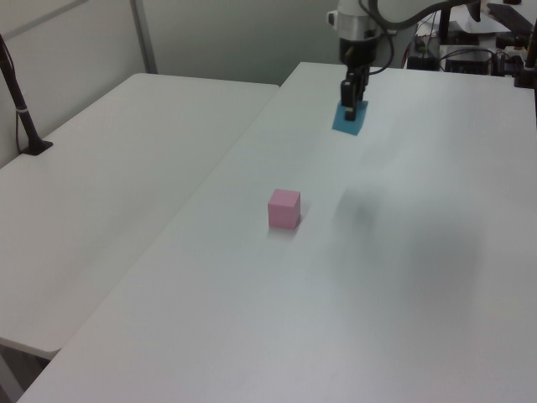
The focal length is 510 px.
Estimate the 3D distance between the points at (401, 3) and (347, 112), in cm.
29.8
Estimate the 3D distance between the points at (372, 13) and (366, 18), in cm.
8.5
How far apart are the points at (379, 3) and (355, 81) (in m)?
0.22
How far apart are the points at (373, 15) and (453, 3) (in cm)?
13.1
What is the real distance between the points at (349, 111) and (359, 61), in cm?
11.3
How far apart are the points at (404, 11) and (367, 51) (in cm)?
17.4
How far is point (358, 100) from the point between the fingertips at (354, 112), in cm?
3.2
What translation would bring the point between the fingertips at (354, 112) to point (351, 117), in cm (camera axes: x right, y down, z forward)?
-1.1, 1.7, -3.4
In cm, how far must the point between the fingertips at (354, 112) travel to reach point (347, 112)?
4.5
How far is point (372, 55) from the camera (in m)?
1.04
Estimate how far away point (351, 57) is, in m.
1.03
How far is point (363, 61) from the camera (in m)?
1.03
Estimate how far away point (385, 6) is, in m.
0.85
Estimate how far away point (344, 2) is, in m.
0.98
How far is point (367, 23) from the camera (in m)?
0.98
